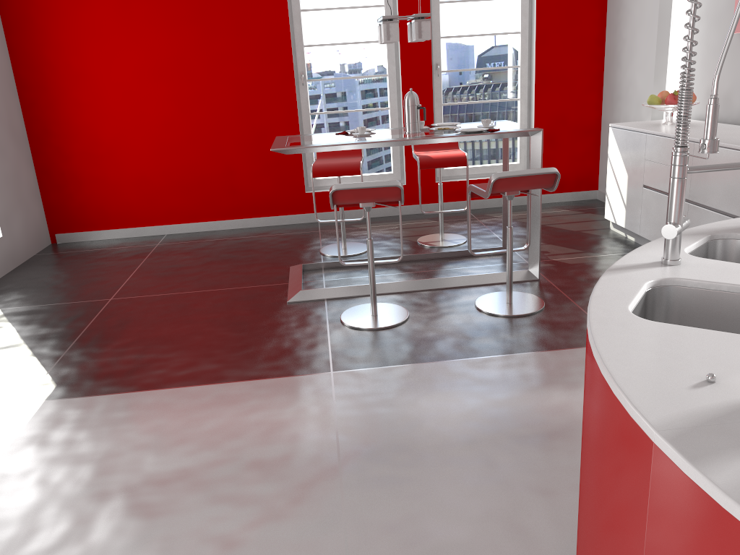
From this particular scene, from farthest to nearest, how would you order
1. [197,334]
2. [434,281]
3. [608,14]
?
[608,14] > [434,281] > [197,334]

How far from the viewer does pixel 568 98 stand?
20.6 ft

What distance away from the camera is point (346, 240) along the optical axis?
5651mm

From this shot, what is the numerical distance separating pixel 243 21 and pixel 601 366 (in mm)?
5448

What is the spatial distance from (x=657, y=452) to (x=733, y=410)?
0.16 meters

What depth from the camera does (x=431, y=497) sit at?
87.8 inches

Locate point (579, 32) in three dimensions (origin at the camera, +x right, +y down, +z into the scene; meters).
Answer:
(2.00, -2.33, 6.10)

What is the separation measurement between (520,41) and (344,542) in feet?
17.7

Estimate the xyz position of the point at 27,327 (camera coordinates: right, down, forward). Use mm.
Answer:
(-2186, 316, 4086)

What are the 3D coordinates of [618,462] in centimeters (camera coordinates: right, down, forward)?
(44, 33, 113)

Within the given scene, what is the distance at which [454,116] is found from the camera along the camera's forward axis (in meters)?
6.35

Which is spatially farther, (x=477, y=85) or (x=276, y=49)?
(x=477, y=85)

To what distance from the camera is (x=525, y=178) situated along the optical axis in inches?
137

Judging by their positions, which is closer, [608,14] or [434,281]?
[434,281]

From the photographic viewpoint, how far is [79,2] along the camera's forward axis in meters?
5.62

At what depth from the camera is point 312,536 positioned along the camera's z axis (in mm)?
2081

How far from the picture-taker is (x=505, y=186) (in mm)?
3511

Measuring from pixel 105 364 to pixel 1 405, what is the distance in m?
0.53

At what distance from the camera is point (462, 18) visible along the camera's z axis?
19.9ft

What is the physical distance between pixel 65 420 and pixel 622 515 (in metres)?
2.56

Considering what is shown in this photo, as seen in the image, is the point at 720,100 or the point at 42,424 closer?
the point at 42,424

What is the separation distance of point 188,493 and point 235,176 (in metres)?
4.30

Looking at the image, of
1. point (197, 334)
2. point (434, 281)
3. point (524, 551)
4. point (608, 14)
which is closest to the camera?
point (524, 551)
